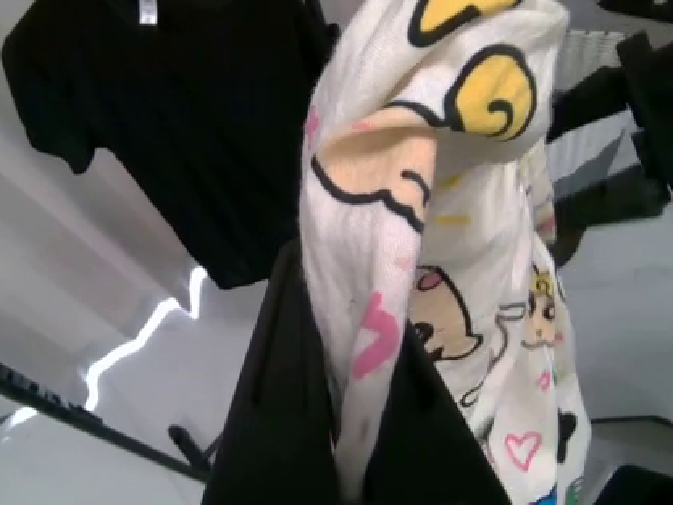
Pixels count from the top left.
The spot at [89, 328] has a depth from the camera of 1.5 metres.
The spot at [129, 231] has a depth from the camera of 1.4 metres.
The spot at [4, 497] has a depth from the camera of 1.3 metres.
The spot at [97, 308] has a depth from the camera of 1.4 metres.
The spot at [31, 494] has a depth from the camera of 1.3 metres.
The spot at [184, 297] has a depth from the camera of 1.6 metres.
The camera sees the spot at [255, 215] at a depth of 0.9 metres.
